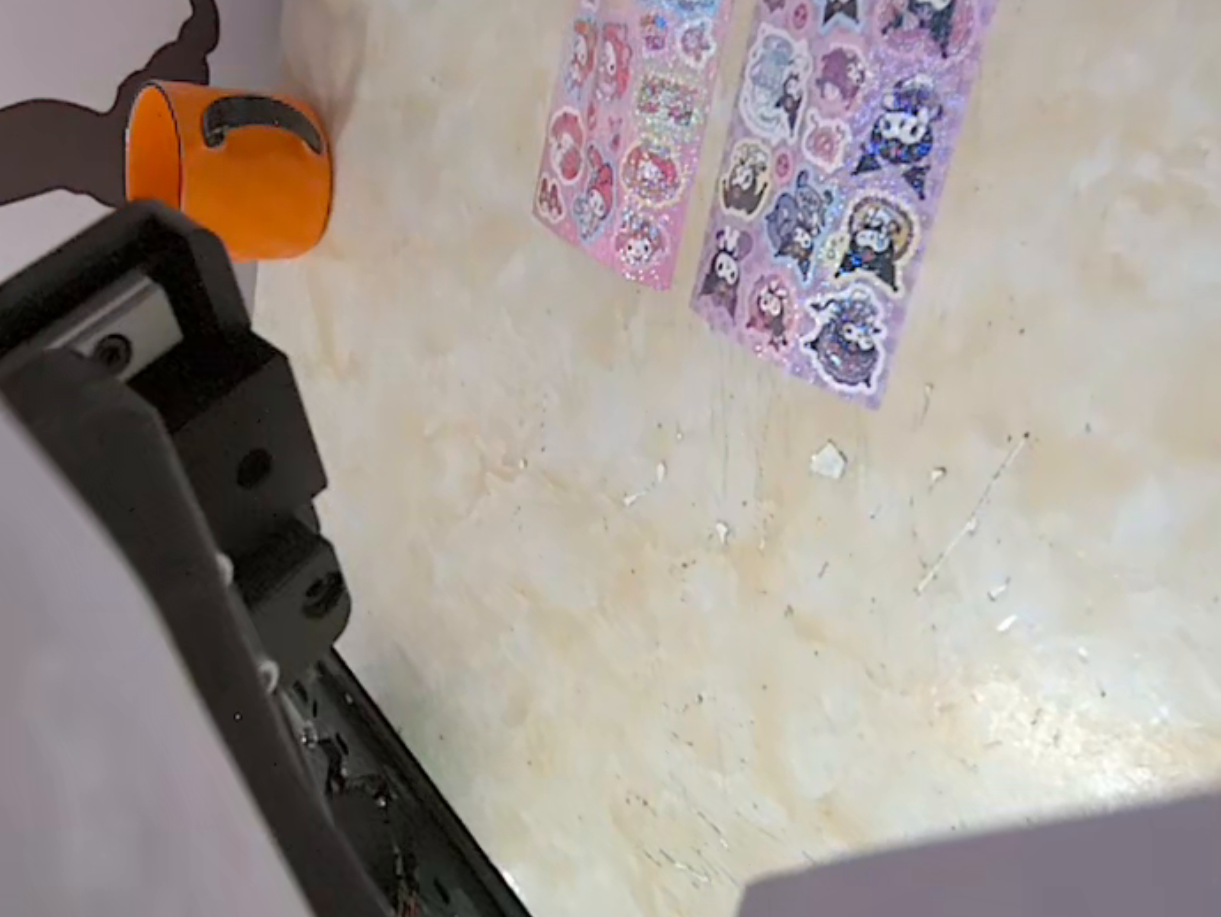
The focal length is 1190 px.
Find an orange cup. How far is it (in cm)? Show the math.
Pixel: (229, 154)
Endpoints: (126, 160), (331, 186)
Size in pixels = √((331 - 126)² + (186 - 160)²) = 207 px
Physical size ≈ 10.6 cm
Depth = focal length × physical size / size in pixels = 1190 × 10.6 / 207 = 60.9 cm
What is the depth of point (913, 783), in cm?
36.1
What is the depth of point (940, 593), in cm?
34.8
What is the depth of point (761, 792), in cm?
41.4
